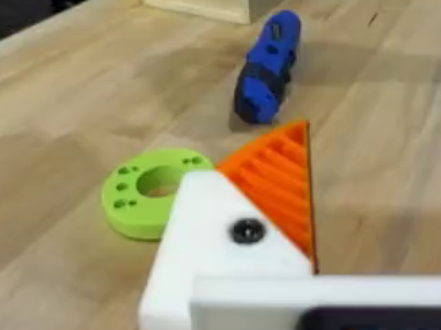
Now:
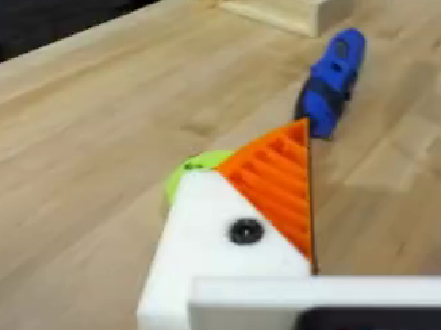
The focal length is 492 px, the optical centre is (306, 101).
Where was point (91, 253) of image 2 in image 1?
[21, 278]
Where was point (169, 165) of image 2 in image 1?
[103, 173]
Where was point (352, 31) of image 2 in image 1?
[286, 14]
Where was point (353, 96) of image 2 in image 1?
[293, 78]
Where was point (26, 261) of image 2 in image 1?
out of view
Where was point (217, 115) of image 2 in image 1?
[151, 114]
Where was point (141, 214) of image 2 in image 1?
[75, 228]
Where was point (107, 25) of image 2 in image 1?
[22, 33]
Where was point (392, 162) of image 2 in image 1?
[341, 140]
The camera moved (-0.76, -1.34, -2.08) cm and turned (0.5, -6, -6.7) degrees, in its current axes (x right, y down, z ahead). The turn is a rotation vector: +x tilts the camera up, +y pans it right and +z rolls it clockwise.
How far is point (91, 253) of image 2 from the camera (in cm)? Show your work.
In image 1: (21, 278)
Lens distortion: small
Without the rotation = (21, 278) rotated by (-0.5, 6, 6.7) degrees = (68, 243)
Disparity in x = 68 - 91 = -23 px
Pixels from centre = 68 - 306 = -238 px
Depth = (focal length * move right - pixels from centre * move ahead) / disparity = (492 * (-0.76) - (-238) * (-2.08)) / (-23) = (-373.92 - 495.04) / (-23) = -868.96 / (-23) = 37.8 cm
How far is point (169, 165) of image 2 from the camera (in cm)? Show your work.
In image 1: (103, 173)
Lens distortion: small
Without the rotation = (103, 173) rotated by (-0.5, 6, 6.7) degrees = (154, 154)
Disparity in x = 154 - 169 = -15 px
Pixels from centre = 154 - 306 = -152 px
Depth = (focal length * move right - pixels from centre * move ahead) / disparity = (492 * (-0.76) - (-152) * (-2.08)) / (-15) = (-373.92 - 316.16) / (-15) = -690.08 / (-15) = 46.0 cm
